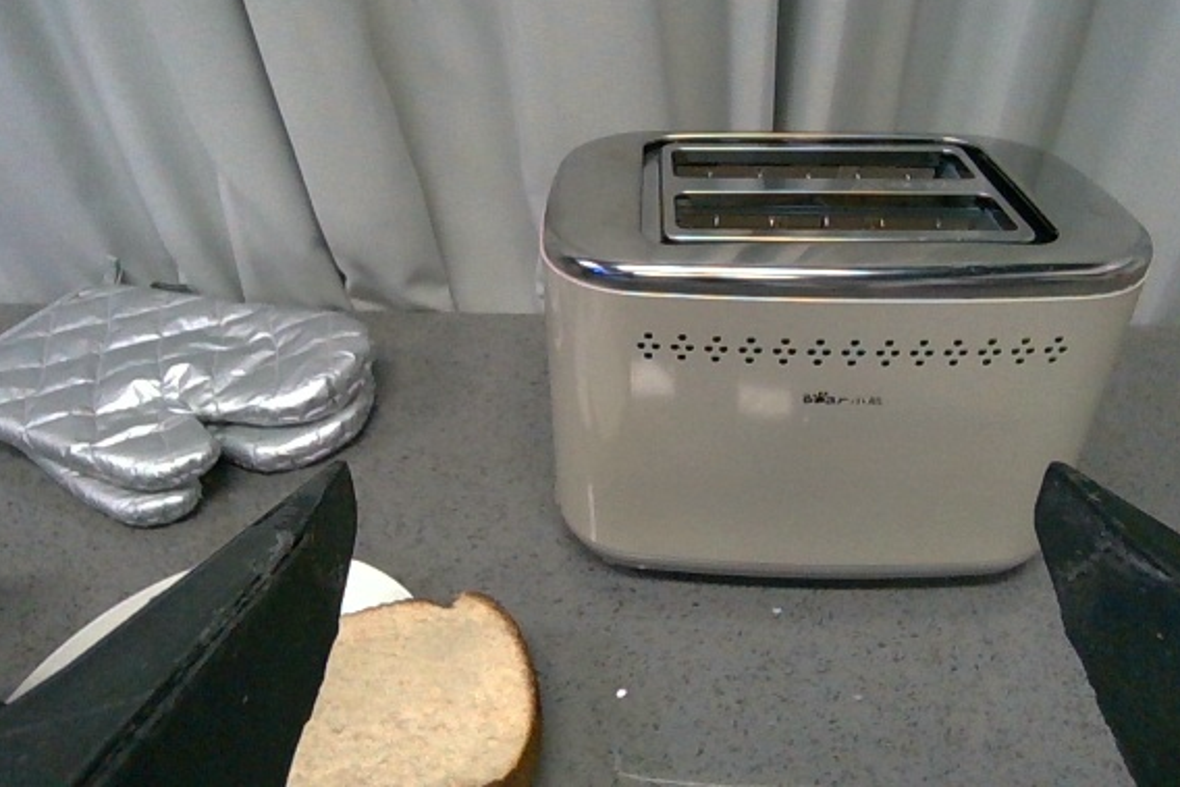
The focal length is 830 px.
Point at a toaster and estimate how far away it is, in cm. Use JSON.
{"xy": [829, 349], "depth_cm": 32.9}
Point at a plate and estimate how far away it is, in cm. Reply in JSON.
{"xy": [368, 588], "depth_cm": 39.6}
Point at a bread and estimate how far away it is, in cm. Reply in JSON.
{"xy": [428, 692], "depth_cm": 33.0}
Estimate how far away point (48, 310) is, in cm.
56.9
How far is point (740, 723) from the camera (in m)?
0.350
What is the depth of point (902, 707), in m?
0.356
